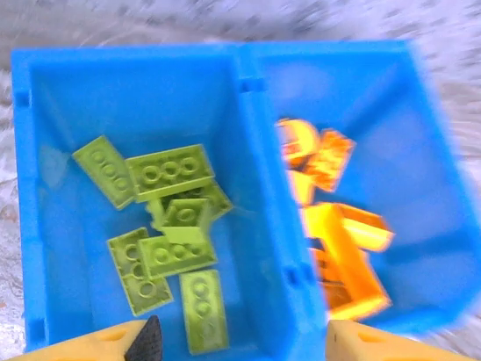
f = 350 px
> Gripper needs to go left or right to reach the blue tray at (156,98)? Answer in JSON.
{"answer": "left"}
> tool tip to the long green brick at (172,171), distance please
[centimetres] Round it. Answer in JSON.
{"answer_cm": 21}
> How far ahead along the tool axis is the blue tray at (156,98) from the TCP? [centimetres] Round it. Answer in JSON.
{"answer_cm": 21}
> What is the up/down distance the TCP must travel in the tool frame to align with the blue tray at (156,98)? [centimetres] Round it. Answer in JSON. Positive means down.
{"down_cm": -3}
